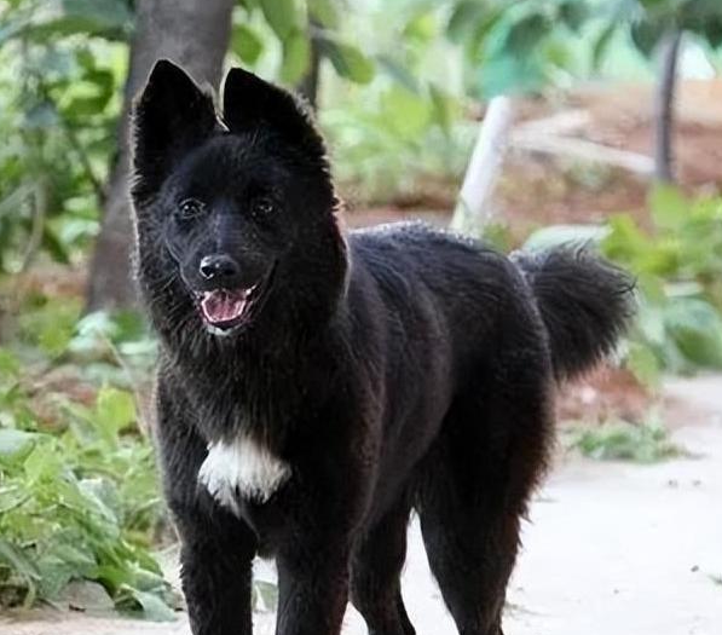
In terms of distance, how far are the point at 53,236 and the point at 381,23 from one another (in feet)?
23.0

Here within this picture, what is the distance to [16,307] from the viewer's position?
10548mm

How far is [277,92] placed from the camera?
4226 millimetres

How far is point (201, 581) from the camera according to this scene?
4.30 m

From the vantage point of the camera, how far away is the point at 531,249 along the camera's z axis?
224 inches

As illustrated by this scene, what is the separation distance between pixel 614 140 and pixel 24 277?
463 inches

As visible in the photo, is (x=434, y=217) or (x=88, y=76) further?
(x=434, y=217)

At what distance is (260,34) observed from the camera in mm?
10899

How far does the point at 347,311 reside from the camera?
431 cm

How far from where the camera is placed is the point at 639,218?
16.5 meters

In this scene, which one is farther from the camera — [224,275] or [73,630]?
[73,630]

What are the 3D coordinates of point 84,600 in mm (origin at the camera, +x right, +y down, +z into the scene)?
(-797, 814, 6355)

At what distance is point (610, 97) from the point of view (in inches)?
950

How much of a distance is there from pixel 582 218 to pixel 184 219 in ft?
41.1

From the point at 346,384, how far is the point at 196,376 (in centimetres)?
29

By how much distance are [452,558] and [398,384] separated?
0.57 m

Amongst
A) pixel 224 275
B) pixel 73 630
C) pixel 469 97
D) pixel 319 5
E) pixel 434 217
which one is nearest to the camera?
pixel 224 275

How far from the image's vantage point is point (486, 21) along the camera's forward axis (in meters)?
10.7

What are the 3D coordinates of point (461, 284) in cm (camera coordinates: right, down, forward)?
(22, -7, 488)

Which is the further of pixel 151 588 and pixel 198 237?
pixel 151 588

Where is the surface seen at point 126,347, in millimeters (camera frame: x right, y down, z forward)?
(-917, 118, 8658)

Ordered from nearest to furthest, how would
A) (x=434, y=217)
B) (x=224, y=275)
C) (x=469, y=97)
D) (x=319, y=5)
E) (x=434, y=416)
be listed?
(x=224, y=275) < (x=434, y=416) < (x=319, y=5) < (x=434, y=217) < (x=469, y=97)

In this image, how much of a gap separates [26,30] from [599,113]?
14.0 meters
